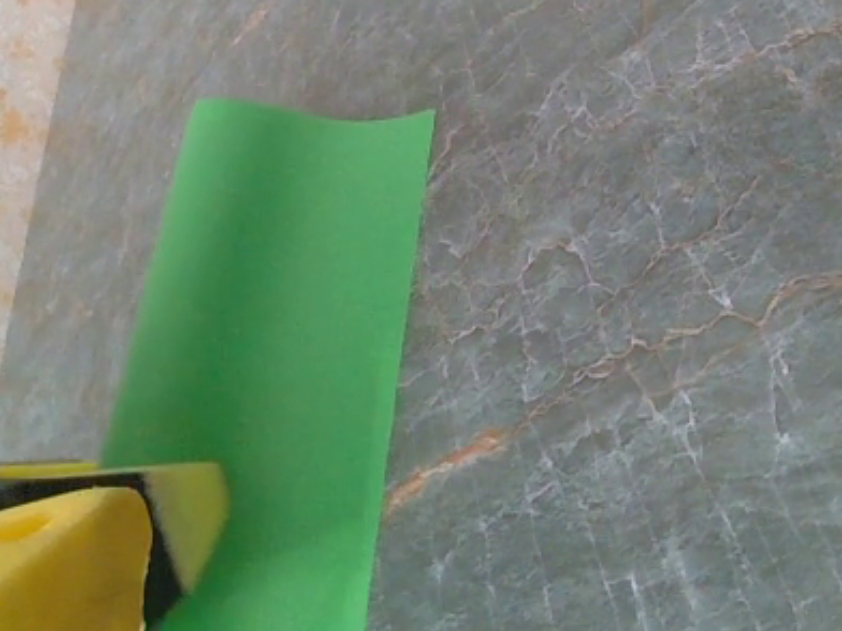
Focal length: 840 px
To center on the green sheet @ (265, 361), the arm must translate left.
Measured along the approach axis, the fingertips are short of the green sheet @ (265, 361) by 15.8cm.
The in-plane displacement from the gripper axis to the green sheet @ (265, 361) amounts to 9.3cm to the left and 9.1cm down.
